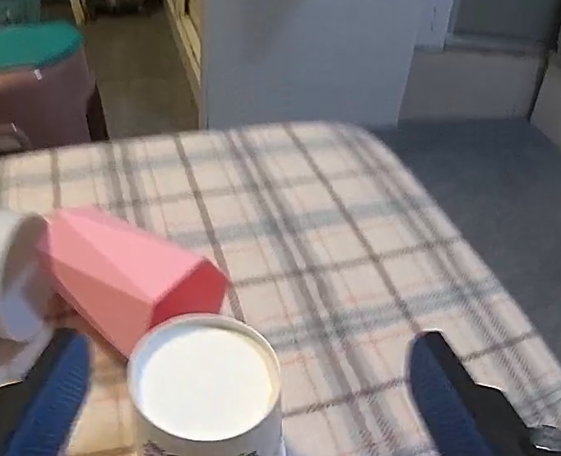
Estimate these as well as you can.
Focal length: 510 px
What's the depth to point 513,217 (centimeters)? The camera is 125 centimeters from point 513,217.
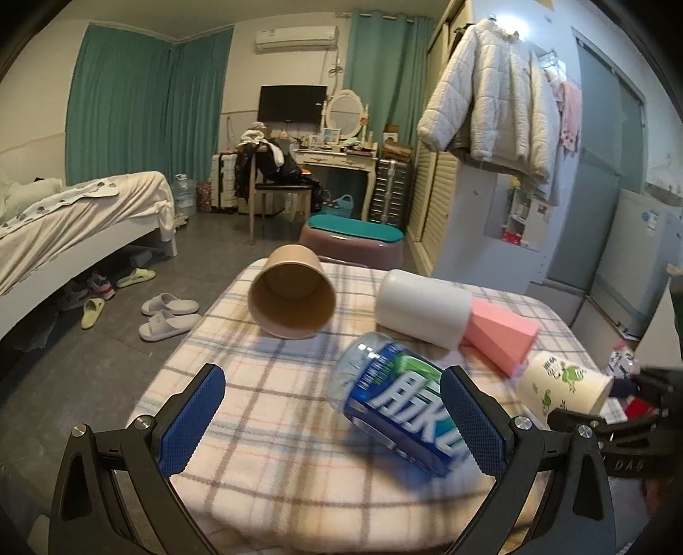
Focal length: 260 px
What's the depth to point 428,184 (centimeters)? The camera is 178 centimeters from point 428,184.
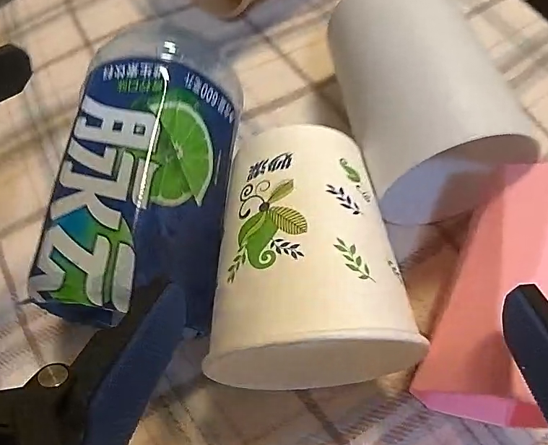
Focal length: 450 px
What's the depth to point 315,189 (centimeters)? The camera is 14 centimeters from point 315,189.
